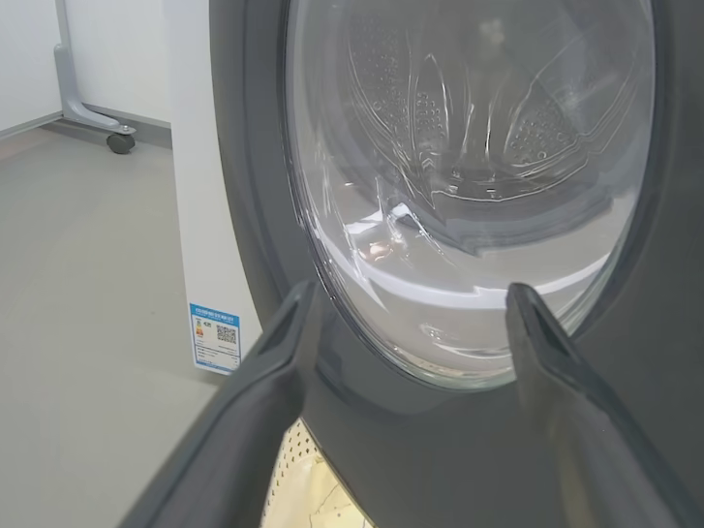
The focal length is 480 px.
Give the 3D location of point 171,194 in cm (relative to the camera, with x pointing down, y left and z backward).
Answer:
(-15.4, 39.1, -108.8)

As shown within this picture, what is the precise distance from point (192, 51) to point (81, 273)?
55.5 cm

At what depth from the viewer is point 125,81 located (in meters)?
1.173

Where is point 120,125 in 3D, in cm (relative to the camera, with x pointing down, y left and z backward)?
(-35.0, 57.9, -124.3)

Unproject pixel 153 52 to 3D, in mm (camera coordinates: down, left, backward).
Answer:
(-485, 453, -1109)

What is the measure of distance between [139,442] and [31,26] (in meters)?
0.974

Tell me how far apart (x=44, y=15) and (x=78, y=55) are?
10.6 centimetres

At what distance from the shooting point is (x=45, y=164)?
1.145 meters

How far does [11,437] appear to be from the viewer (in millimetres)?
597

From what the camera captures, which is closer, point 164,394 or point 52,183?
point 164,394

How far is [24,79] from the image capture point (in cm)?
110.2

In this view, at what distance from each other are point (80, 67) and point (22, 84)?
0.135m

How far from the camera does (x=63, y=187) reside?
1066mm

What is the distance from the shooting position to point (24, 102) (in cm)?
112.8

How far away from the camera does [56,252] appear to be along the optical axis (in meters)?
0.882

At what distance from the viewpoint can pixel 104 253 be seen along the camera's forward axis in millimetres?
895

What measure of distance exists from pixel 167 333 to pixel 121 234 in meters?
0.295

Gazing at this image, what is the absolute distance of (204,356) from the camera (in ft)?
2.141

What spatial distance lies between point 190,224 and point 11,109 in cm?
85.9
